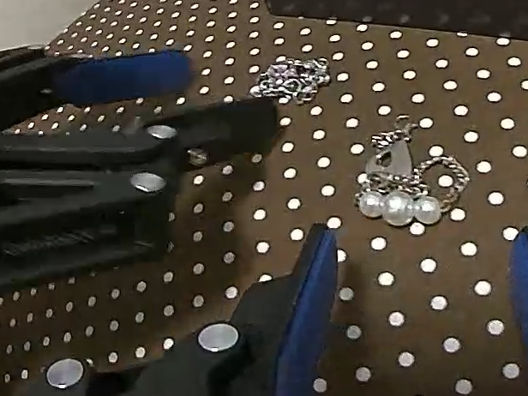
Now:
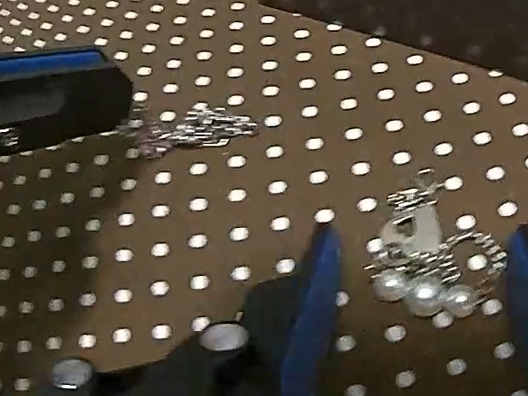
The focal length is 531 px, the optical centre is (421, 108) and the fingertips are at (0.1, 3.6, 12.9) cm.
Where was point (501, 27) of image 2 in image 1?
out of view
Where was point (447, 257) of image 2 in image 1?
[418, 180]
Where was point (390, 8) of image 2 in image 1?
out of view
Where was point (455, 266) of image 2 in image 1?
[425, 186]
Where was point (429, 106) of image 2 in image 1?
[407, 68]
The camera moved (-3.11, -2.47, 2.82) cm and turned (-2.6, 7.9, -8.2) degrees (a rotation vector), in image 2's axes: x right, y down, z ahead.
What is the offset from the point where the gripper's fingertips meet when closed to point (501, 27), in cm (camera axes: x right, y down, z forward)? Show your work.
Match in image 1: out of view, so can't triangulate
Depth ~ 15.3 cm
Right of the camera = (x - centre x) * depth / focal length = (501 - 421) * 15.3 / 531 = 2.3 cm
Down from the camera = (y - centre y) * depth / focal length = (27 - 108) * 15.3 / 531 = -2.3 cm
From the fingertips = (right, down, depth) - fingertips = (2.3, -2.3, 15.3) - (0.1, 3.6, 12.9) = (2.2, -5.9, 2.4) cm
Would closing now pinch that exact spot? no
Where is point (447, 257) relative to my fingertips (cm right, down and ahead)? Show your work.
Match in image 1: (418, 180)
Lens distortion: small
Without the rotation = (418, 180) rotated by (2.6, -7.9, 8.2) degrees = (336, 150)
Shift in x = 336 - 447 = -111 px
Pixels from centre = 336 - 421 = -85 px
Depth = (focal length * move right - pixels from centre * move ahead) / shift = (531 * (-3.11) - (-85) * 2.82) / (-111) = (-1651.41 - (-239.7)) / (-111) = -1411.71 / (-111) = 12.7 cm
Right of the camera = (x - centre x) * depth / focal length = (447 - 421) * 12.7 / 531 = 0.6 cm
Down from the camera = (y - centre y) * depth / focal length = (257 - 108) * 12.7 / 531 = 3.6 cm
From the fingertips = (right, down, depth) - fingertips = (0.6, 3.6, 12.7) - (0.1, 3.6, 12.9) = (0.5, 0.0, -0.2) cm
Would closing now pinch that exact spot? yes
